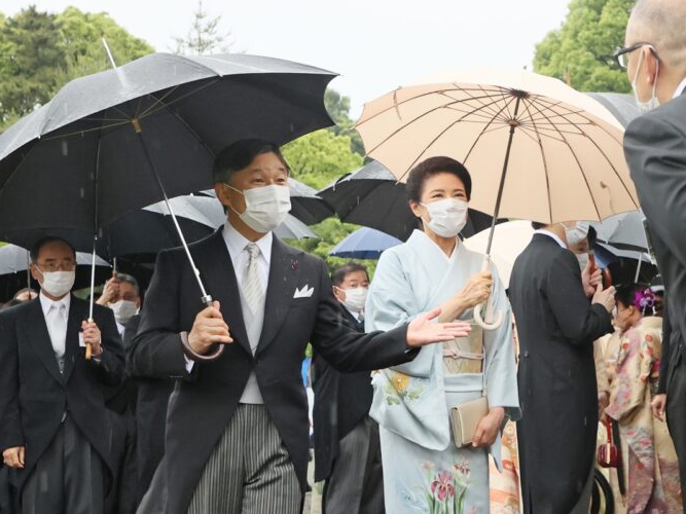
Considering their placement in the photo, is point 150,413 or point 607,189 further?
point 150,413

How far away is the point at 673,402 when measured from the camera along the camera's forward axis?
274 inches

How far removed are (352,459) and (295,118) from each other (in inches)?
175

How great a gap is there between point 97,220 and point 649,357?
14.3 feet

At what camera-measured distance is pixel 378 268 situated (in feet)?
21.3

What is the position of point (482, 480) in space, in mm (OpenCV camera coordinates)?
(714, 1142, 6224)

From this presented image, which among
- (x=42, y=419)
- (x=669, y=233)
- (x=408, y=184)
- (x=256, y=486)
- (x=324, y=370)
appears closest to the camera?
(x=669, y=233)

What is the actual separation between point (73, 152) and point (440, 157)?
197cm

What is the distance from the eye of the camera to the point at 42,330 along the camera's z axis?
27.2ft

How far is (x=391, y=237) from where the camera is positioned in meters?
12.9

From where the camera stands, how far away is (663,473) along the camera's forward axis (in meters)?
8.51

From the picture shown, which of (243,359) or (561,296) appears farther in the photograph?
(561,296)

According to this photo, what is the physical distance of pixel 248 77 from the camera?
541cm

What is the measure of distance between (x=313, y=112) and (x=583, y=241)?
10.1ft

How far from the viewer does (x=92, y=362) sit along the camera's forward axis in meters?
8.36

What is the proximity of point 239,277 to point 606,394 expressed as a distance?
4.69 metres

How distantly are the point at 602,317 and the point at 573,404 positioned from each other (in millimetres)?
602

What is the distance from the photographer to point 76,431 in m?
8.28

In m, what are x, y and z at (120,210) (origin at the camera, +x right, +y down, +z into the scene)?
(-1.06, -0.22, 5.82)

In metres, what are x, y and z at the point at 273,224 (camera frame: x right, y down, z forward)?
(-0.30, -0.14, 5.21)

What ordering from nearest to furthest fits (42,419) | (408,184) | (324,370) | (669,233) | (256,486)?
1. (669,233)
2. (256,486)
3. (408,184)
4. (42,419)
5. (324,370)

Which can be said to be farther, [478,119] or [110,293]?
[110,293]

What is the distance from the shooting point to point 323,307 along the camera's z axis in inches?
208
